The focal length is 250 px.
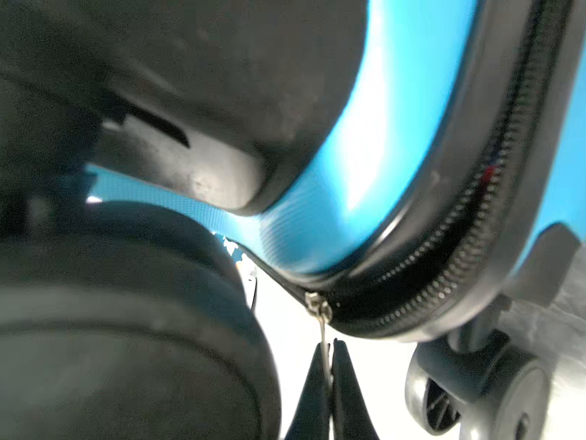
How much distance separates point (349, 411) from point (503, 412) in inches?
3.22

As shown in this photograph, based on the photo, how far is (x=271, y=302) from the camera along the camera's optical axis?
42.3 cm

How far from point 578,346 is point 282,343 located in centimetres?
32.0

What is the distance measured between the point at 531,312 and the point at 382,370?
0.389 feet

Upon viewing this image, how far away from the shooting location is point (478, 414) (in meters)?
0.099

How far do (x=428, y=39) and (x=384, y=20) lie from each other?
0.41 inches

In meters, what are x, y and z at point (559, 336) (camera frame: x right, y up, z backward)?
(0.130, -0.054, -0.104)

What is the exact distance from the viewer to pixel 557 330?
10.5 cm

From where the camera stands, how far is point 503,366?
100 mm

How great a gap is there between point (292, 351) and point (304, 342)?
3.2cm

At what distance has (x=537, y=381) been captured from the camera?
0.101 meters

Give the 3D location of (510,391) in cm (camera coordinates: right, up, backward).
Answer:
(9.3, -6.9, -9.5)

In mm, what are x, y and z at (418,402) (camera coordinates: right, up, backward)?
(67, -90, -125)

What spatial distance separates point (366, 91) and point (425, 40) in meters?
0.015

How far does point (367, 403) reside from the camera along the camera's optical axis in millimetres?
204

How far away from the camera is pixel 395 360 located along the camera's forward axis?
187 millimetres

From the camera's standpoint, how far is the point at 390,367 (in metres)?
0.190

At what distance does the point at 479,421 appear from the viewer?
0.098 m
